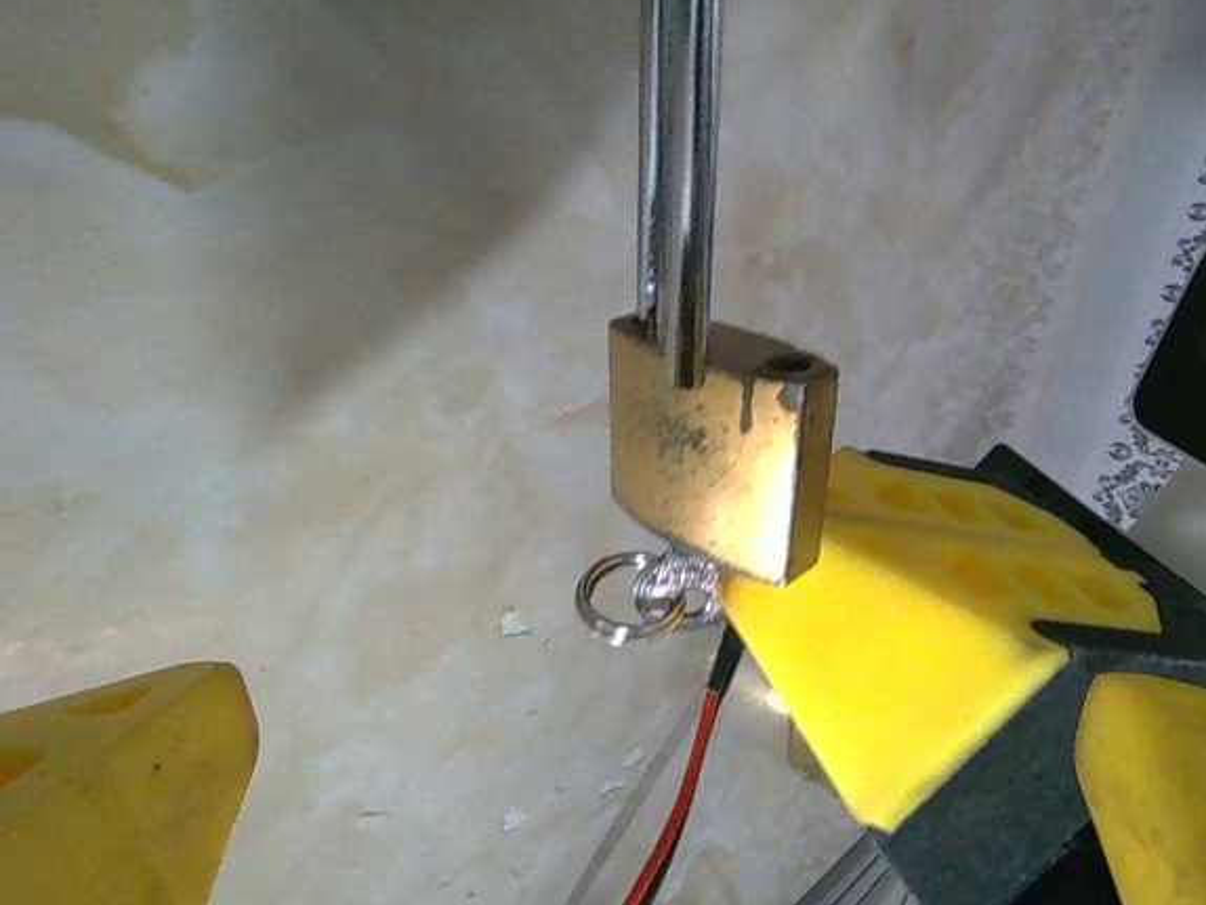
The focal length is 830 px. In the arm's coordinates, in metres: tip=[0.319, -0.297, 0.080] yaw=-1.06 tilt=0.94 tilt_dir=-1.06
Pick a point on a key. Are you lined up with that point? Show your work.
Key: at (681, 576)
Going straight down, the gripper lands at: (329, 521)
Offset right in the picture: about 0.016 m
Offset up in the picture: about 0.005 m (measured in the arm's xy plane; from this camera angle, the point appears below the landing spot)
Picture right, in the arm's axes = (cos(yaw), sin(yaw)) = (cos(-1.06), sin(-1.06)) = (0.489, -0.872)
Picture up, in the arm's axes = (-sin(yaw), cos(yaw)) = (0.872, 0.489)
Move = offset right * picture right + offset up * picture up = 0.016 * (0.489, -0.872) + 0.005 * (0.872, 0.489) = (0.012, -0.012) m
Target = tip + move = (0.319, -0.297) + (0.012, -0.012) = (0.331, -0.309) m
Distance to move = sqrt(0.012^2 + (-0.012)^2) = 0.017 m
Lined up (within 0.02 m)? 0.017 < 0.02, so yes
